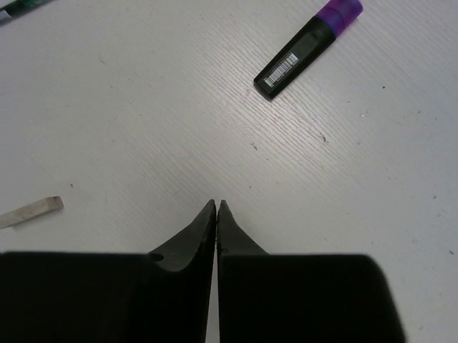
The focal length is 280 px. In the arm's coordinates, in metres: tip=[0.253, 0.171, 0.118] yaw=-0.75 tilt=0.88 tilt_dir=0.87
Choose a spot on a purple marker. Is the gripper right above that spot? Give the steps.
Purple marker: pixel (320, 32)
Spot straight below the gripper: (229, 192)
Gap right in the picture ≈ 0.076 m
Gap up in the picture ≈ 0.135 m
Picture right, in the arm's axes = (cos(yaw), sin(yaw)) = (cos(-0.75), sin(-0.75)) = (0.732, -0.682)
Picture up, in the arm's axes = (-sin(yaw), cos(yaw)) = (0.682, 0.732)
Move = gap right · picture right + gap up · picture up = 0.076 · (0.732, -0.682) + 0.135 · (0.682, 0.732) = (0.148, 0.047) m
Goal = tip + move = (0.253, 0.171) + (0.148, 0.047) = (0.401, 0.218) m
Length of the move = √(0.148² + 0.047²) = 0.155 m
Lined up (within 0.02 m)? 0.155 ≥ 0.02, so no
